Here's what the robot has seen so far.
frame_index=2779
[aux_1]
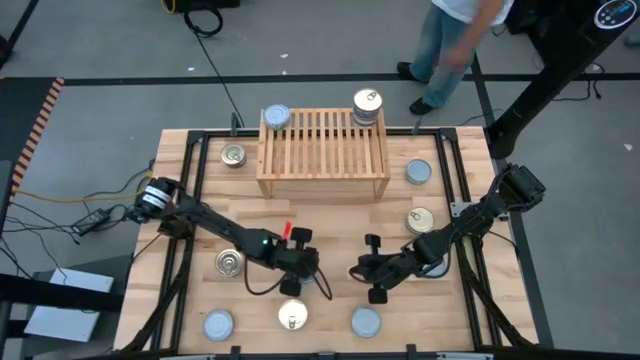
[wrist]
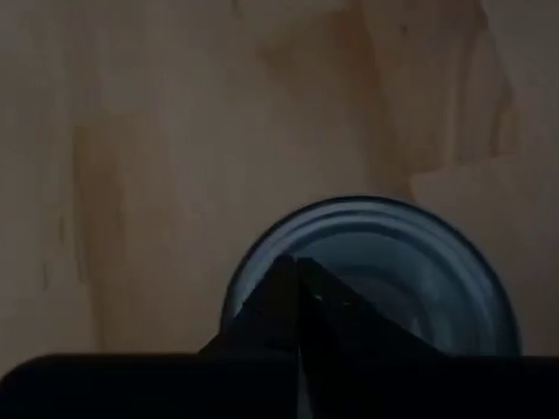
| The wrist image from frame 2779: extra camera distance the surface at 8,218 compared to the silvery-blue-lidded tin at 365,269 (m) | 0.047 |
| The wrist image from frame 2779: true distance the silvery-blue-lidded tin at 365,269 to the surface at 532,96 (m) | 0.095 |
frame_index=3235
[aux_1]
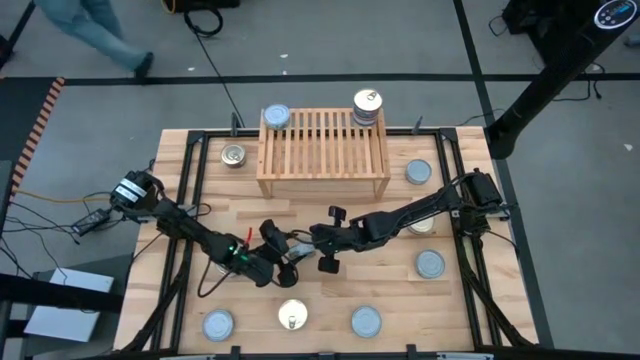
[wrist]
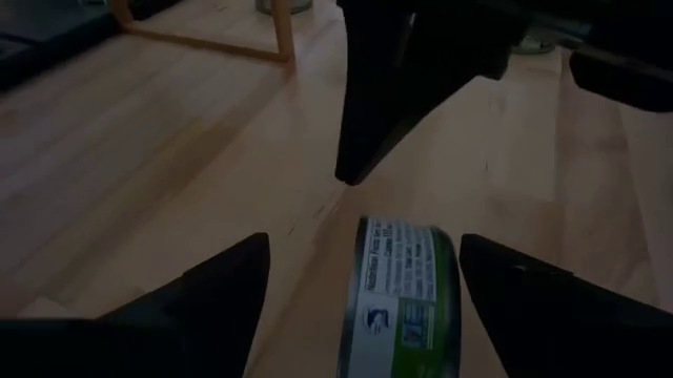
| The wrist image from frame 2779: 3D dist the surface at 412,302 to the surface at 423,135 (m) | 0.067 |
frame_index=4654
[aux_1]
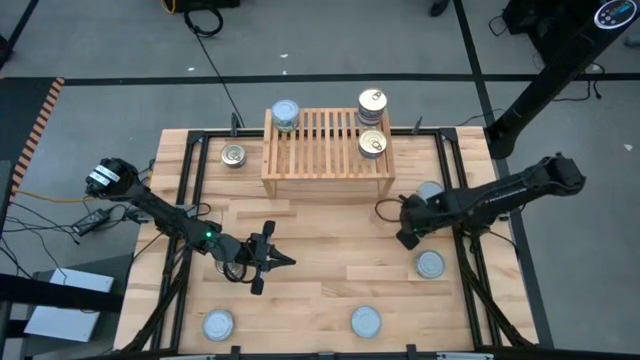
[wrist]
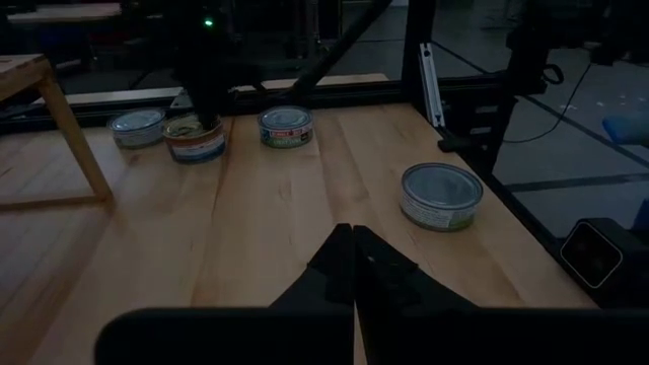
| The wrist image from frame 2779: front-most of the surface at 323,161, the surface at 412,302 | surface at 412,302 |
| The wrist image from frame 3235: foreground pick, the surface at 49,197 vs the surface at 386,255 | surface at 386,255 |
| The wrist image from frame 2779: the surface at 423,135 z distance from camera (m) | 0.153 |
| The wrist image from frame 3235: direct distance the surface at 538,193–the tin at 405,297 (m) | 0.182 |
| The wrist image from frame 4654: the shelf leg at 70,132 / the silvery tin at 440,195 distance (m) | 0.395 |
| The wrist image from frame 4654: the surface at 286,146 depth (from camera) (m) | 0.493 |
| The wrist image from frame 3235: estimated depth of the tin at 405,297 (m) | 0.099 |
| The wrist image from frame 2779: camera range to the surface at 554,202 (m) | 0.142 |
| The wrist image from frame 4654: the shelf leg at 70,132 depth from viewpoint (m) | 0.343 |
